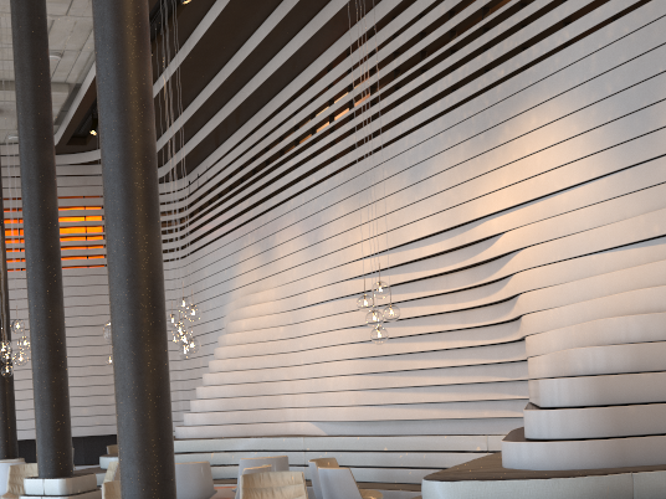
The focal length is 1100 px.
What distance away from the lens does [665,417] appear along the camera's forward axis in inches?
251

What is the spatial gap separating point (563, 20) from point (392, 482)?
18.0 ft

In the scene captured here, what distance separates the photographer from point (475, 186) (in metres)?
9.93

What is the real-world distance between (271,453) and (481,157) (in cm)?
545

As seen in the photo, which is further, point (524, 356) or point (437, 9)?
point (437, 9)

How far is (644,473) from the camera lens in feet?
19.5

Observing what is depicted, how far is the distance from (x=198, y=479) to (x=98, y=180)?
31.0 ft

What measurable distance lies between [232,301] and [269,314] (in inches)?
75.5

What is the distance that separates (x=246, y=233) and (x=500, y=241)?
22.5 ft

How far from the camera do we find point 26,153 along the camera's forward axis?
11.4 metres

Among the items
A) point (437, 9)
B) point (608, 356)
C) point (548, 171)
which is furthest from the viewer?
point (437, 9)

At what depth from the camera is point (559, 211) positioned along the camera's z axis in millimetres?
8777

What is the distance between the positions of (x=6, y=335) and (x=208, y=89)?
4747 mm

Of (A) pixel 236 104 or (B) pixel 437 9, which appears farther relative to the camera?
(A) pixel 236 104

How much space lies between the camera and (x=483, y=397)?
1102 centimetres

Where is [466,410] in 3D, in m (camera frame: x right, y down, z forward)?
(1.37, 1.65, 11.27)

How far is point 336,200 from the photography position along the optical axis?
1283 cm

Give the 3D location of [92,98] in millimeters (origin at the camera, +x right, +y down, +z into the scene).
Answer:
(-3540, -2204, 16335)

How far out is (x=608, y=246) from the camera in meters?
8.12

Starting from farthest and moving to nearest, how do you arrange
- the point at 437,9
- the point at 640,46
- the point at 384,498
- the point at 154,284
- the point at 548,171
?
the point at 384,498 > the point at 437,9 > the point at 548,171 > the point at 640,46 > the point at 154,284

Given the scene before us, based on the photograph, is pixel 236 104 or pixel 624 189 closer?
pixel 624 189

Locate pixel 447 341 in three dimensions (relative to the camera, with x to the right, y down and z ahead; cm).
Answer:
(116, 94, 1118)

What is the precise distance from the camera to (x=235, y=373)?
580 inches
